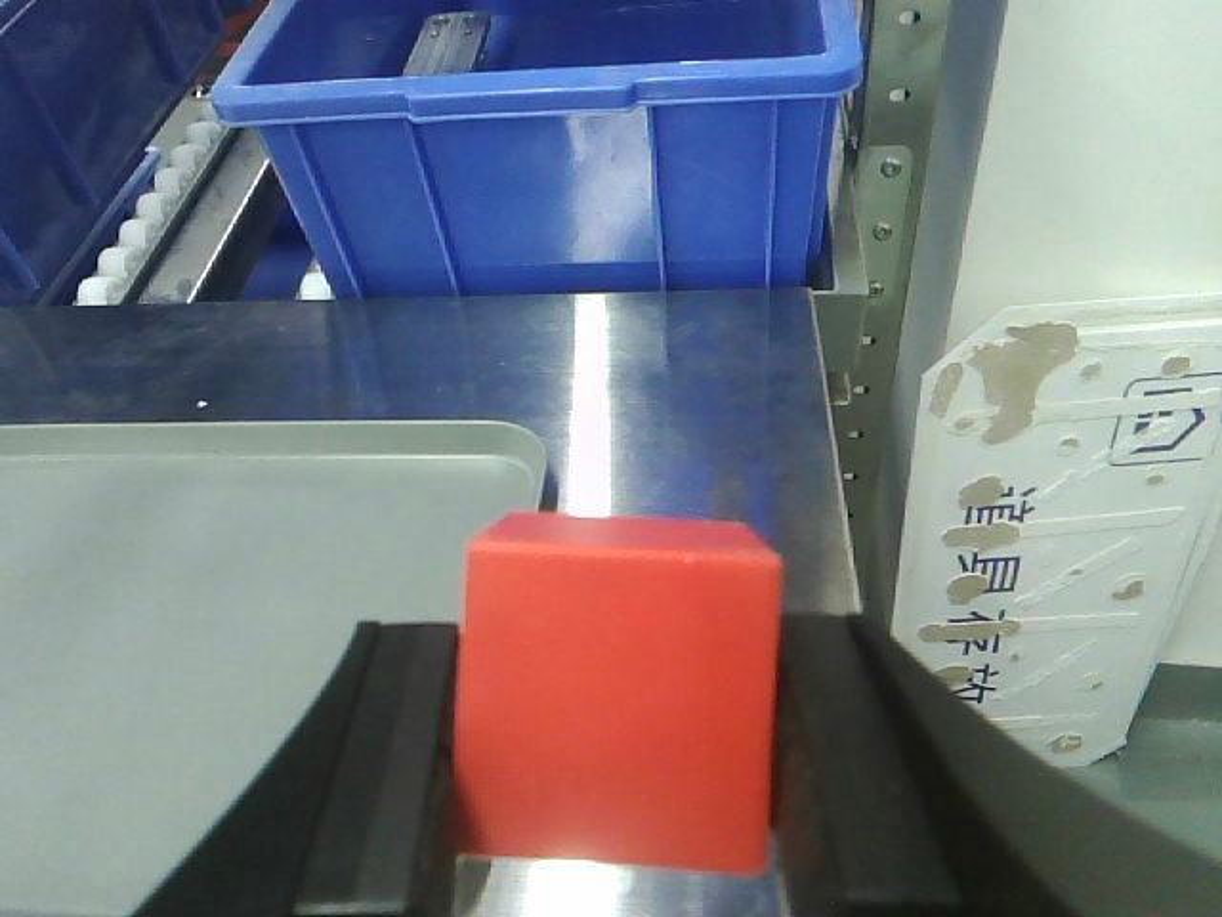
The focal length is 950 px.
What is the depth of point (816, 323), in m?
0.555
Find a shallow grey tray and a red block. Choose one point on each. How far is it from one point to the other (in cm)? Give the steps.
Shallow grey tray: at (193, 568), depth ≈ 42.9 cm
Red block: at (617, 650), depth ≈ 9.8 cm
Offset in the image plane ≈ 19.5 cm
Depth offset = 42.9 - 9.8 = 33.1 cm
Distance = sqrt(offset in the image plane^2 + depth offset^2) = sqrt(19.5^2 + 33.1^2) = 38.4 cm
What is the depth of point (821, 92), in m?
0.487
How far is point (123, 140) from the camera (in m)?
0.786
